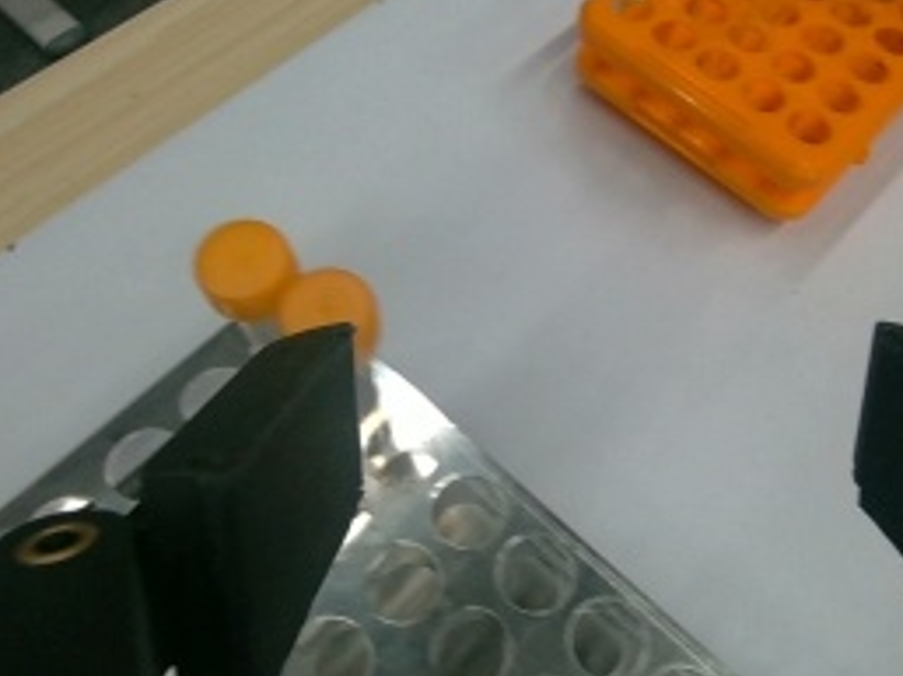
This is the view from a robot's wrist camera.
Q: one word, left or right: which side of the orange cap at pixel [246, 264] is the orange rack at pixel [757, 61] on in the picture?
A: right
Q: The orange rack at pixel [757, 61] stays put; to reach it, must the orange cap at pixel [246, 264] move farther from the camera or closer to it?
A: farther
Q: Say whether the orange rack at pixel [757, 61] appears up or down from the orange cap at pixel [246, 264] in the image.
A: up
